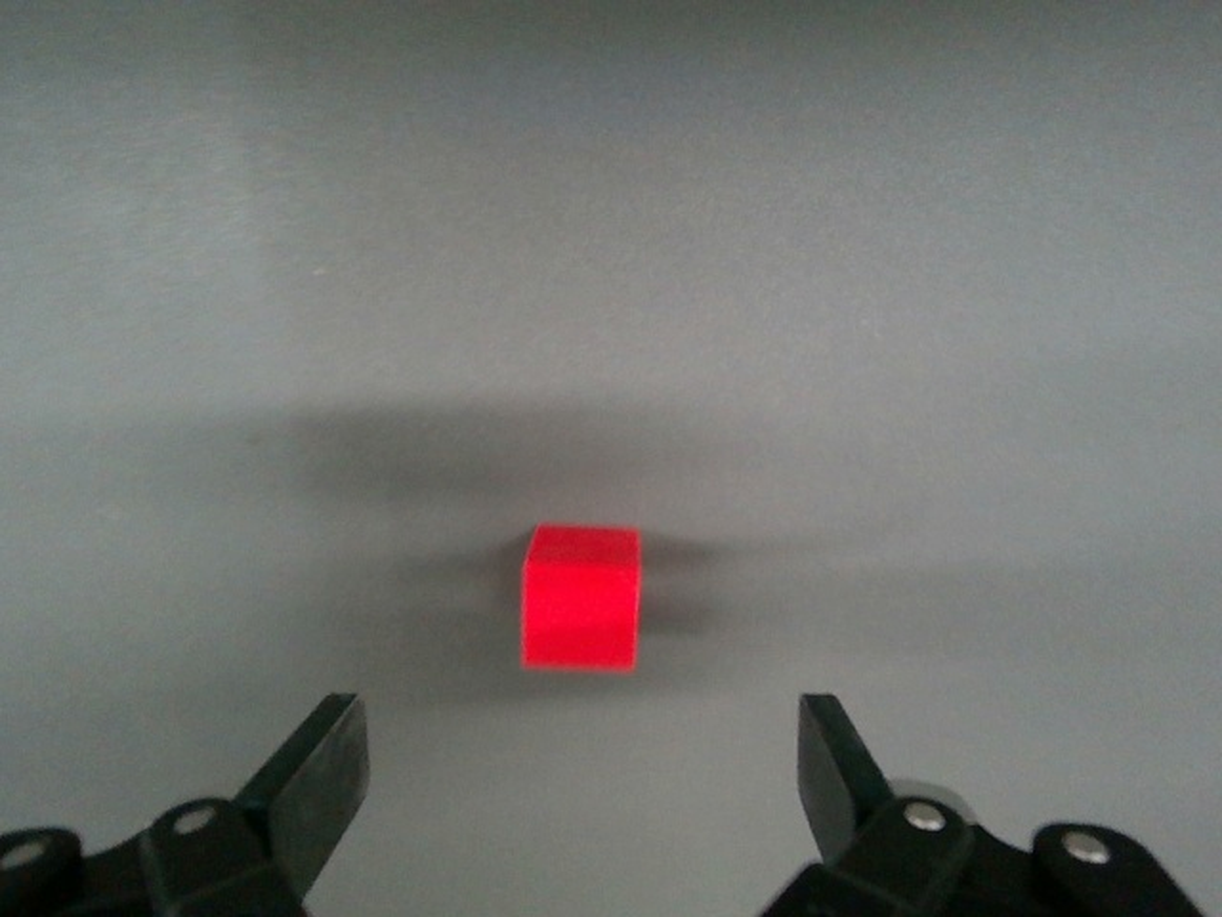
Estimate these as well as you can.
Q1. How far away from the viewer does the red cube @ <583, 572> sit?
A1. roughly 22.1 cm

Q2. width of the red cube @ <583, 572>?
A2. roughly 3.5 cm

